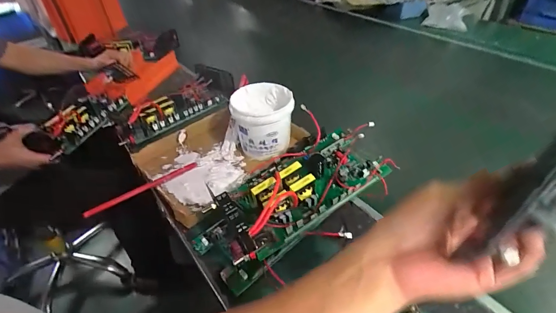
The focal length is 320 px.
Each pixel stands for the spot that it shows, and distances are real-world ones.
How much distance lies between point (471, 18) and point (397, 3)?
26.41 inches

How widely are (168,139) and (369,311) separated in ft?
1.872

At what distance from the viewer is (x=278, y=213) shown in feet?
1.527

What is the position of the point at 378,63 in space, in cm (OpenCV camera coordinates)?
(51.1, -47.0, 160.1)

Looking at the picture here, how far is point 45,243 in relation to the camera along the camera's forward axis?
118.9 centimetres

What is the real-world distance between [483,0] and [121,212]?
6.281ft

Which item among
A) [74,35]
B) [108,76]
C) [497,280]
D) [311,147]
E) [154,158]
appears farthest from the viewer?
[74,35]

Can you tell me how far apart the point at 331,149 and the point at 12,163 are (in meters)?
0.673

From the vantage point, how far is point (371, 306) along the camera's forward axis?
0.770 ft

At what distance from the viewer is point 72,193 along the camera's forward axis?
37.50 inches

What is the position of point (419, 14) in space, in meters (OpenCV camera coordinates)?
(0.578, -0.580, 1.295)

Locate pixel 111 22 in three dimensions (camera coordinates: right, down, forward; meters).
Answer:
(-0.657, -0.527, 1.248)

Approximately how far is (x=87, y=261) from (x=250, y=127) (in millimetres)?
1004

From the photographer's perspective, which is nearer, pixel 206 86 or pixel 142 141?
pixel 142 141

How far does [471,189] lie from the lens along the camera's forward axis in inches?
9.34

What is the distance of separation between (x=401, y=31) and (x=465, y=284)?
1351mm

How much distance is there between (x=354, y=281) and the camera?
0.243 metres

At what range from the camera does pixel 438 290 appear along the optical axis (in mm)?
231

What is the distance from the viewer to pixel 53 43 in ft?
4.330

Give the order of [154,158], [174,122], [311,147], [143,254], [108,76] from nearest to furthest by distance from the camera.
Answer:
[311,147] < [154,158] < [174,122] < [108,76] < [143,254]

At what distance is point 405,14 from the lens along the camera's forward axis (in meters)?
1.283

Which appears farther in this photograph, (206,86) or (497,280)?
(206,86)

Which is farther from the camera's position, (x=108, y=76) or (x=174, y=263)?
(x=174, y=263)
